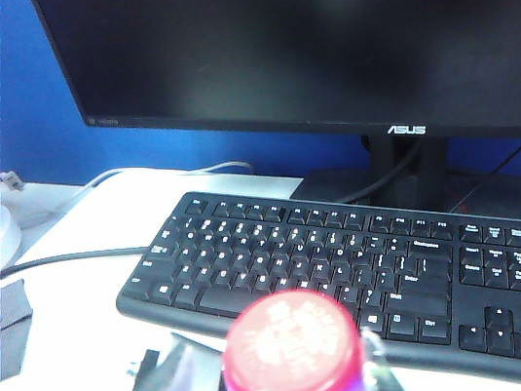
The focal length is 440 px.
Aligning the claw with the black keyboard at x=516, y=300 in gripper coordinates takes 6.4 inches right and 7.4 inches down.
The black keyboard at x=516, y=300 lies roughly 12.2 inches from the fingertips.
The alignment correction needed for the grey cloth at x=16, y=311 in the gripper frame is 10.5 inches left and 9.2 inches down.
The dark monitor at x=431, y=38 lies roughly 10.7 inches from the fingertips.
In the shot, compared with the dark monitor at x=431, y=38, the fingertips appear lower.
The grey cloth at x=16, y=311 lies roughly 16.2 inches from the fingertips.
